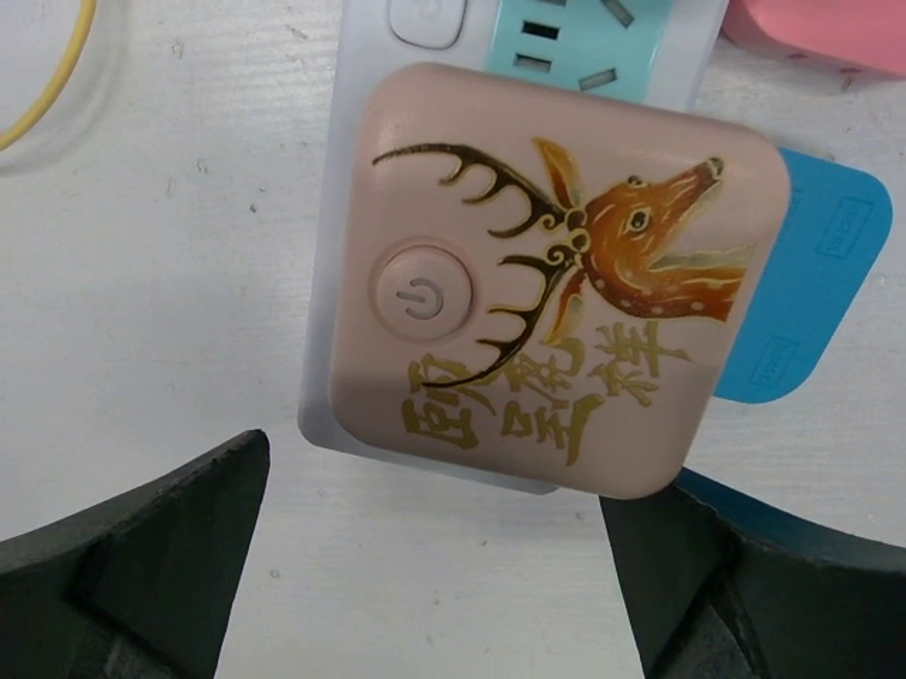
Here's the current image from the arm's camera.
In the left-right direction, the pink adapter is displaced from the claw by 3.5 in to the right.
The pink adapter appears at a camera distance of 4.5 in.
